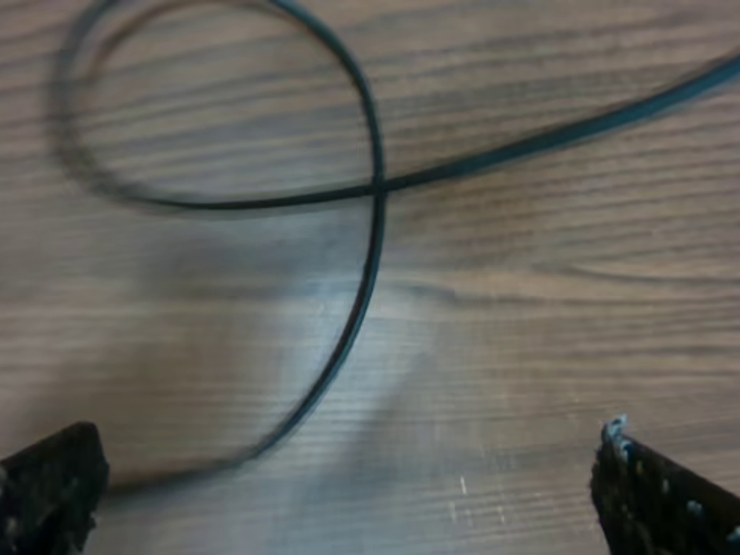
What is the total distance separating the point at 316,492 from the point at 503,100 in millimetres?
176

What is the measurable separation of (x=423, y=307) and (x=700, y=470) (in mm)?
142

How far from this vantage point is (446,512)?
0.629 ft

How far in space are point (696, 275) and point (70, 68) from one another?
0.27m

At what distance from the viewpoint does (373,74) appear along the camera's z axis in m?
0.21

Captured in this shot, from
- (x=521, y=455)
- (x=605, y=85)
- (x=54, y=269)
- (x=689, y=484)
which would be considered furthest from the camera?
(x=605, y=85)

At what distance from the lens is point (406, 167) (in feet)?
0.67

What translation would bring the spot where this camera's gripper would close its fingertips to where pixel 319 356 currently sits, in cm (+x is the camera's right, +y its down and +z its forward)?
(-1.6, -0.4, 9.3)

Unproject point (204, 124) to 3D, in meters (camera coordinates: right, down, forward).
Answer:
(-0.063, -0.058, 0.189)

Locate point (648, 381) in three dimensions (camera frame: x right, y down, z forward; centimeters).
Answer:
(11.9, 4.4, 21.6)

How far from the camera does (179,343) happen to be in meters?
0.18

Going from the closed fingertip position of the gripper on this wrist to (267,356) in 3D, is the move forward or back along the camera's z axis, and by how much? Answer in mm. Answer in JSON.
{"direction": "forward", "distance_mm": 89}

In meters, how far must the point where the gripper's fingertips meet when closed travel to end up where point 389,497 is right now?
0.10

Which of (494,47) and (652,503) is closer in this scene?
(652,503)

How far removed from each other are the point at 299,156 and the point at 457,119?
6.8cm

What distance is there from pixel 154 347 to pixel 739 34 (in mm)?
303

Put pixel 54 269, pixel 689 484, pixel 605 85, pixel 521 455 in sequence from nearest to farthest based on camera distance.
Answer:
pixel 689 484 < pixel 54 269 < pixel 521 455 < pixel 605 85

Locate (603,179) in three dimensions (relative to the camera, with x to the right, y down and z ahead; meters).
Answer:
(0.103, -0.043, 0.222)

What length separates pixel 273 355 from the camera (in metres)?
0.18

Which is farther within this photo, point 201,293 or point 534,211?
point 534,211

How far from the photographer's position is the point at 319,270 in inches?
7.55

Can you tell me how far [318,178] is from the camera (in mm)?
196

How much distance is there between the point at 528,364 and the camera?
205mm

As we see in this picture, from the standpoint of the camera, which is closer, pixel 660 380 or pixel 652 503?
pixel 652 503

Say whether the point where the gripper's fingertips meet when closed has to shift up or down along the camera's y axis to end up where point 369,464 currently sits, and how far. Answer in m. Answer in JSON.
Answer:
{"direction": "down", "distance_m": 0.036}

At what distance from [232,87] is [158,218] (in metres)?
0.06

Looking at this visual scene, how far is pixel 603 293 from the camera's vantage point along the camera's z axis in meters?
0.22
